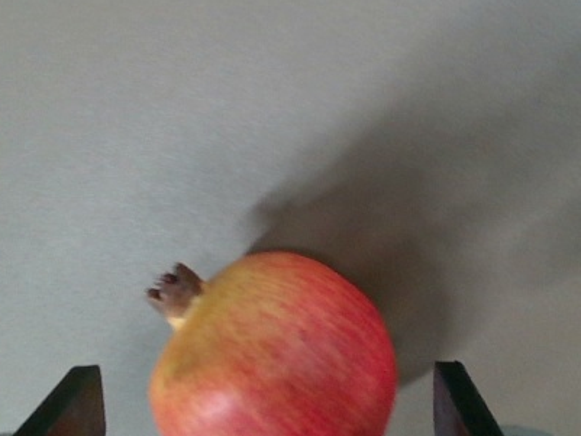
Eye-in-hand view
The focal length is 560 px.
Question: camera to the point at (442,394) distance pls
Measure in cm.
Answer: Approx. 14.0 centimetres

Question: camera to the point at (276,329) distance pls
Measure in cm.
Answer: Approx. 15.5 centimetres

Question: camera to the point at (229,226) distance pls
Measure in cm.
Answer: Approx. 20.9 centimetres

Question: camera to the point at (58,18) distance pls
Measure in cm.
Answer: Approx. 19.9 centimetres

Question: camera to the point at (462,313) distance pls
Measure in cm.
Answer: Approx. 19.7 centimetres

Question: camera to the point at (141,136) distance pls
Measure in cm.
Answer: Approx. 20.6 centimetres

